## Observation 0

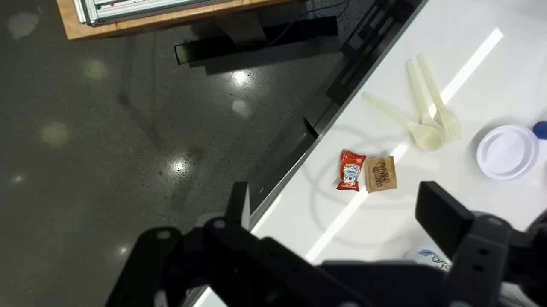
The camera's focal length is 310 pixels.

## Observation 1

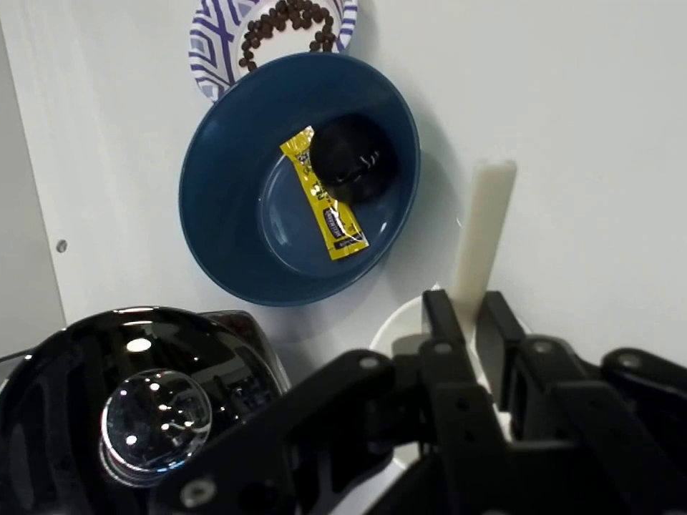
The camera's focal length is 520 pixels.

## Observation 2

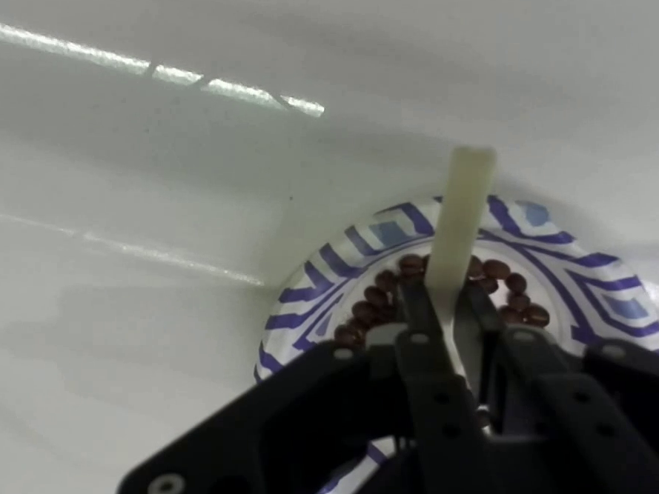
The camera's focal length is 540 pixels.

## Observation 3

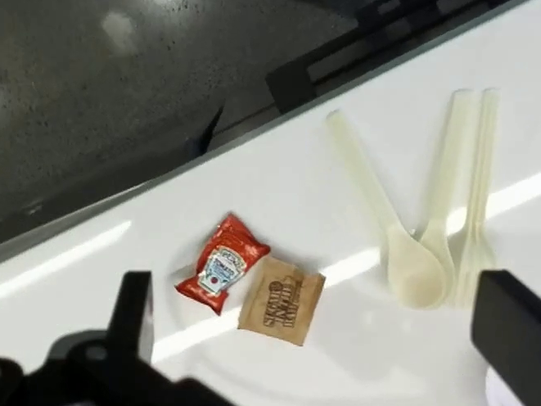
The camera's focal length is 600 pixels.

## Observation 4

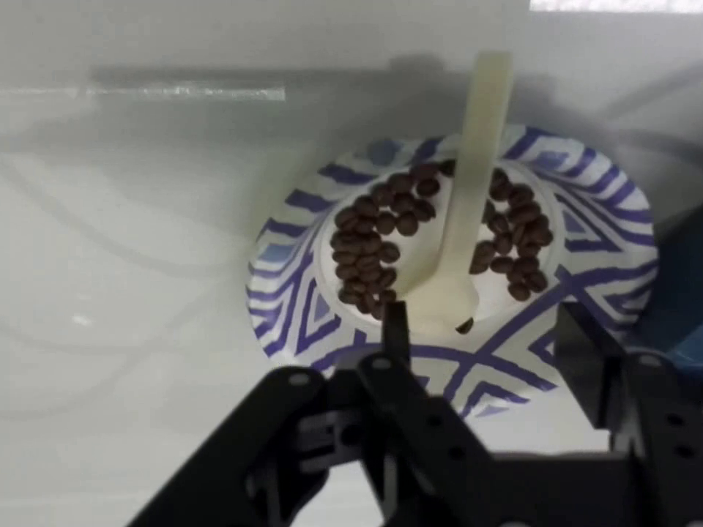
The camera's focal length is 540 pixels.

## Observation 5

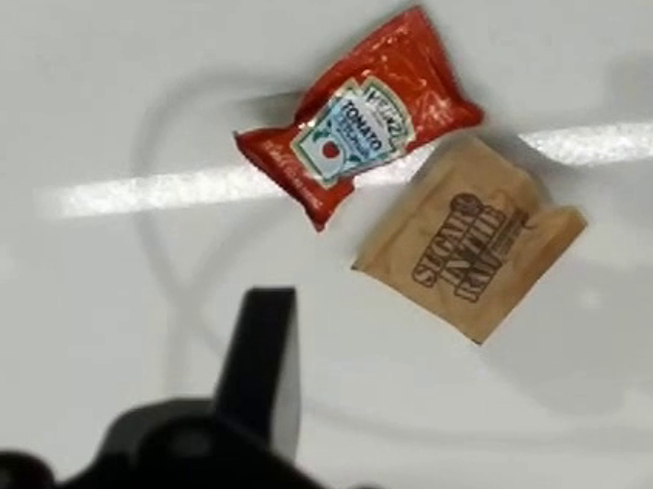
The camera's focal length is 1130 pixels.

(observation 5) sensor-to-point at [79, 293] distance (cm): 37.6
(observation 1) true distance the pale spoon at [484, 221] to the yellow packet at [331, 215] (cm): 25.7
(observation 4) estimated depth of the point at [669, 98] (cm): 18.0
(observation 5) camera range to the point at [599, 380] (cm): 36.1
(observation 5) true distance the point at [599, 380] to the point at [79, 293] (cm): 17.1
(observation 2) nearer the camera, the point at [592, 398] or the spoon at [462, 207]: point at [592, 398]
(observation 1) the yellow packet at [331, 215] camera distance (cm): 39.8
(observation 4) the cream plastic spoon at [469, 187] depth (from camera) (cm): 16.3
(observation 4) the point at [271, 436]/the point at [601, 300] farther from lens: point at [601, 300]
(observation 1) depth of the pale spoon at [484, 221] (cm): 14.6
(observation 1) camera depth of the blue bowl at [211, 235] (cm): 39.2
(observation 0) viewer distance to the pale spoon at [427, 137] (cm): 49.5
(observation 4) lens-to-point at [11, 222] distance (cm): 21.0
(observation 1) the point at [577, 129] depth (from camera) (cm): 35.0
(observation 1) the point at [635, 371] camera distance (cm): 11.3
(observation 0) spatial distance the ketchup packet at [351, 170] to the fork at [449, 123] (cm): 16.6
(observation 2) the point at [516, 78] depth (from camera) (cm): 19.7
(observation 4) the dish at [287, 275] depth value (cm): 19.6
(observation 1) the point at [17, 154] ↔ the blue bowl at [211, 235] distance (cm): 29.5
